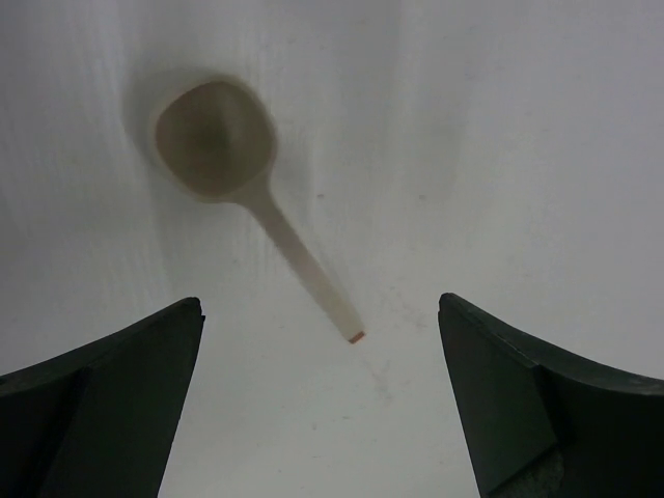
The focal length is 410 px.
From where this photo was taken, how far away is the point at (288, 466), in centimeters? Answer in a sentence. The point at (288, 466) appears at a camera distance of 28.6 centimeters.
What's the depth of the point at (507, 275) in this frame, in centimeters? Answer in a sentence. The camera's distance to the point at (507, 275) comes out to 29.7 centimeters.
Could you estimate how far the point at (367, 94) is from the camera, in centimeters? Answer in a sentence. The distance between the lens and the point at (367, 94) is 19.5 centimeters.
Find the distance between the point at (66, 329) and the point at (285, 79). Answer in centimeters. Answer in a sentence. The real-world distance between the point at (66, 329) and the point at (285, 79) is approximately 14.8 centimeters.
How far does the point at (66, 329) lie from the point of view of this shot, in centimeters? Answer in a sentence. The estimated depth of the point at (66, 329) from the camera is 18.3 centimeters.
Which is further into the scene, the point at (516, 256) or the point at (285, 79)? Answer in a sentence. Of the point at (516, 256) and the point at (285, 79), the one farther from the camera is the point at (516, 256).
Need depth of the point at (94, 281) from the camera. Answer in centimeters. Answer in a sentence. The range from the camera to the point at (94, 281) is 17.9 centimeters.
